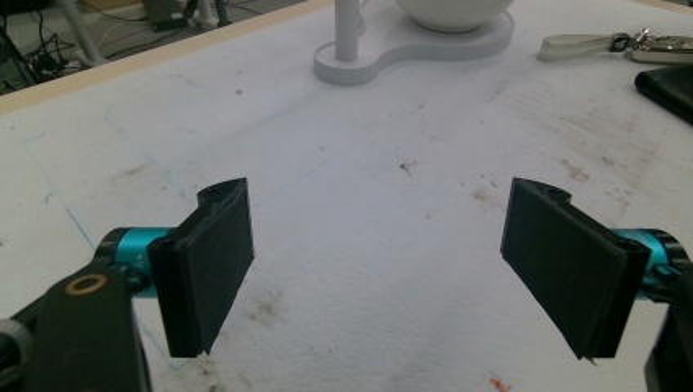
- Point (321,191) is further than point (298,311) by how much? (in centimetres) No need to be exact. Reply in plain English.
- Along the optical axis, point (321,191) is offset behind point (298,311) by 5 centimeters.
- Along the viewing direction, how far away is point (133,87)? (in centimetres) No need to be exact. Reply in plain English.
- The camera is separated from point (133,87) by 30 centimeters.
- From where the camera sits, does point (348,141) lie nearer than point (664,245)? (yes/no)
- No
